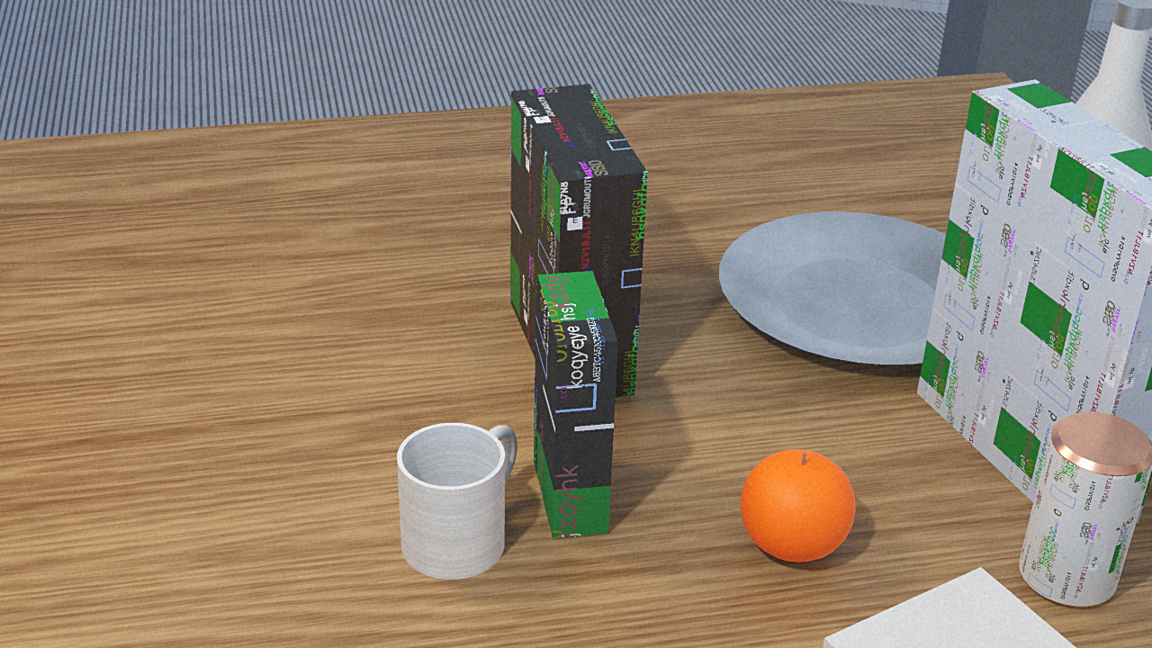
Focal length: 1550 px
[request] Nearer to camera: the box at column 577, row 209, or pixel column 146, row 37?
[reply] the box at column 577, row 209
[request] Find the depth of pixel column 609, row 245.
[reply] around 45 in
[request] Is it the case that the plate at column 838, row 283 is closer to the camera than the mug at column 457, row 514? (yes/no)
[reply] no
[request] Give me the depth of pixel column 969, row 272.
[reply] around 45 in
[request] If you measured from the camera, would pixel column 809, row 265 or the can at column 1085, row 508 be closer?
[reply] the can at column 1085, row 508
